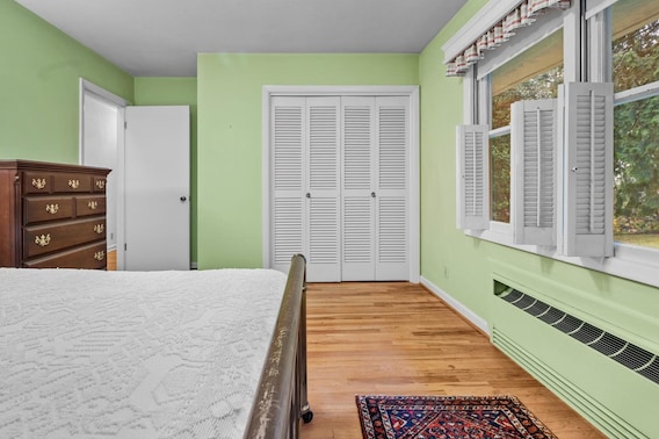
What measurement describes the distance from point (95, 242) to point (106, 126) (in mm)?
3451

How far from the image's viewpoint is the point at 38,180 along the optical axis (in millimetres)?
2431

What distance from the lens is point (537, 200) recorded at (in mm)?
2084

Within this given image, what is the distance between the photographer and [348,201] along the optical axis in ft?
15.4

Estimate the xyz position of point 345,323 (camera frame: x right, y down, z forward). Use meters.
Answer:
(0.12, 0.81, 3.18)

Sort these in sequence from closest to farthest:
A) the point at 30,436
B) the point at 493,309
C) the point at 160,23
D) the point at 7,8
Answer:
the point at 30,436 < the point at 493,309 < the point at 7,8 < the point at 160,23

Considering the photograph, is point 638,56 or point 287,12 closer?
point 638,56

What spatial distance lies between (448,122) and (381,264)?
175 cm

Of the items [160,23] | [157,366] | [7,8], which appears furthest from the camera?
[160,23]

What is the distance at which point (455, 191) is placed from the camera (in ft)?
11.8

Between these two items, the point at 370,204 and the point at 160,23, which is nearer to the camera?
the point at 160,23

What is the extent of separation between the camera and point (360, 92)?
4.61 meters

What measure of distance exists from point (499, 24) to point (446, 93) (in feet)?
3.91

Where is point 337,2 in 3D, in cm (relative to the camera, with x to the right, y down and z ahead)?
(6, -172, 332)

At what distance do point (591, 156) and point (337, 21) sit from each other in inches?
104

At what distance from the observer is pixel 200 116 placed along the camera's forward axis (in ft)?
14.8

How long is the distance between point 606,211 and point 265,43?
3.52m

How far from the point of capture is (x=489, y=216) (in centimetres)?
299

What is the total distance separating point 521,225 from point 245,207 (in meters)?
3.11

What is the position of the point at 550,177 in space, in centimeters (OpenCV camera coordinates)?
(110, -21, 209)

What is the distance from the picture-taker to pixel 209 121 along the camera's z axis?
14.9 ft

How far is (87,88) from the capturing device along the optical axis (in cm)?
424

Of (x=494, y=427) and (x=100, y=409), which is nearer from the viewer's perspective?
(x=100, y=409)
